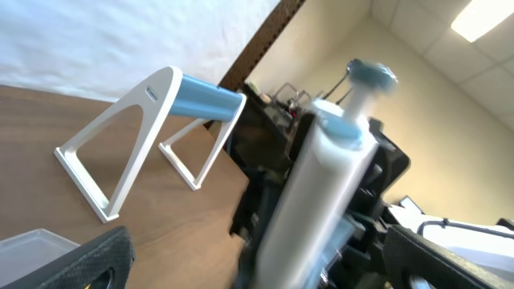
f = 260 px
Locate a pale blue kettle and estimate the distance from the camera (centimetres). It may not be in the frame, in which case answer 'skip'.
skip
